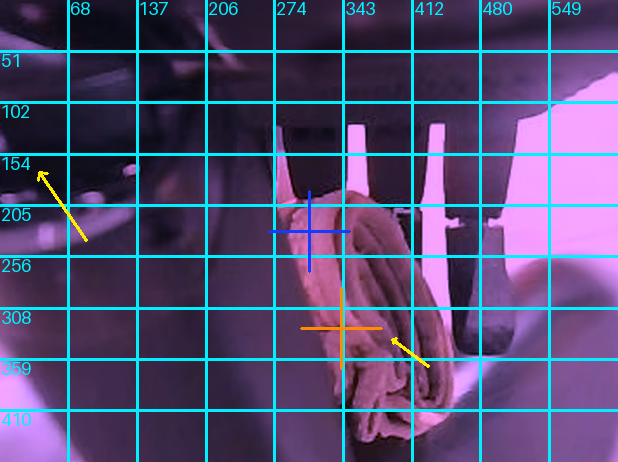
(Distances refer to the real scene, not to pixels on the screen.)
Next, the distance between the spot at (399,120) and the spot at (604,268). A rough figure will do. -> around 18 cm
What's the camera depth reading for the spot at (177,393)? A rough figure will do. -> around 6 cm
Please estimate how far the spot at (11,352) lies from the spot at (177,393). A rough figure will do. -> around 2 cm
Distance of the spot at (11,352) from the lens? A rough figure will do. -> around 6 cm
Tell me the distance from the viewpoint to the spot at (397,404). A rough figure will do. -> around 11 cm
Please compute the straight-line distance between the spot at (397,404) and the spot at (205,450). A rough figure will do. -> around 6 cm
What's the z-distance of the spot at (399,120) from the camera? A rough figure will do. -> around 7 cm
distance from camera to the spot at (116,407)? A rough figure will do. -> around 6 cm
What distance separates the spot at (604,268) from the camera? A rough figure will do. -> around 21 cm
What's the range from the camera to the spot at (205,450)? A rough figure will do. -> around 7 cm
